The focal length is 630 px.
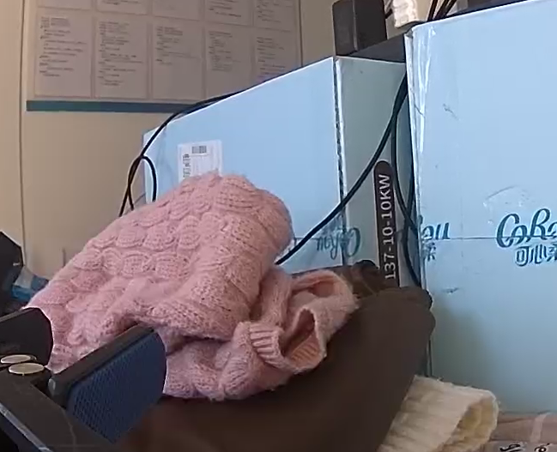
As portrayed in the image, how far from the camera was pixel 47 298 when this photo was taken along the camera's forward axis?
41.3 cm

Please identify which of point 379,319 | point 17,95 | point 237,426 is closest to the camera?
point 237,426

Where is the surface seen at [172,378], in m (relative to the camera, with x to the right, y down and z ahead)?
(-0.059, 0.083, 0.341)

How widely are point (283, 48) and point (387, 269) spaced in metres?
2.312

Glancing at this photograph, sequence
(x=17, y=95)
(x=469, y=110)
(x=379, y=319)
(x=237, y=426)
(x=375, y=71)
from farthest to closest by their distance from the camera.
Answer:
(x=17, y=95), (x=375, y=71), (x=469, y=110), (x=379, y=319), (x=237, y=426)

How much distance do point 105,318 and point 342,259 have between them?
202 mm

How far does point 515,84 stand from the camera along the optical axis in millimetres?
351

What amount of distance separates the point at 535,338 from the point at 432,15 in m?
0.278

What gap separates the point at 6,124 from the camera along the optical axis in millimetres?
2049

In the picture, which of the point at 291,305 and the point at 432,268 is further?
the point at 432,268

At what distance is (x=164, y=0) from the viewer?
2.363m

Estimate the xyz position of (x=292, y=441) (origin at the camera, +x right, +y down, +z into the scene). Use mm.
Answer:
(4, 96, 275)

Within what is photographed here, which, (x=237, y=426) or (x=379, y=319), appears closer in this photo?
(x=237, y=426)

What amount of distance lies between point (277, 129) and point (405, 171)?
0.144m

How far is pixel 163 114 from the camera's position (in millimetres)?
2369

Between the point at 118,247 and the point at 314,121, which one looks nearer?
the point at 118,247

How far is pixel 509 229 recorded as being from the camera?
359 mm

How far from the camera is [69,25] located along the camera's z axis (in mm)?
2160

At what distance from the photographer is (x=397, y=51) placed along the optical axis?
53.5cm

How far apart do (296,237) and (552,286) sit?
0.242m

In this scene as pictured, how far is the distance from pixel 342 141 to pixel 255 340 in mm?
213

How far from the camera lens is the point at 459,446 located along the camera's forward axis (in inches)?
11.95

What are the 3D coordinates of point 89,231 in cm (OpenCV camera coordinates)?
(-67.3, 2.5, 221.8)
